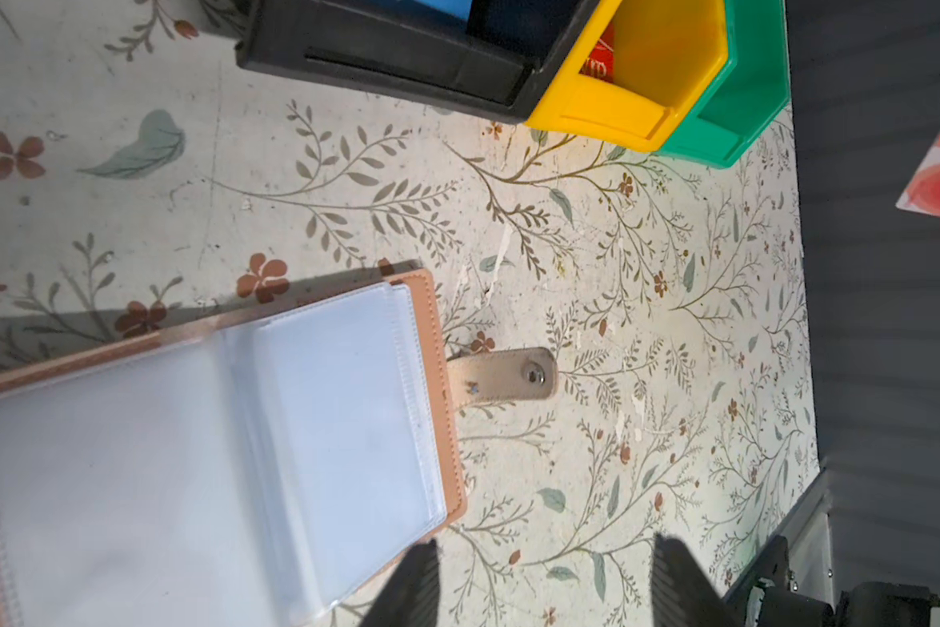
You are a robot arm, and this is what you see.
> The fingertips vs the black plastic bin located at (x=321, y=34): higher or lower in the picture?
lower
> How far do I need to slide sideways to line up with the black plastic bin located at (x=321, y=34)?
0.06 meters left
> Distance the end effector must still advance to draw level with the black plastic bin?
0.11 meters
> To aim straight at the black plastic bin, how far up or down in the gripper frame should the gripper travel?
0.07 meters up
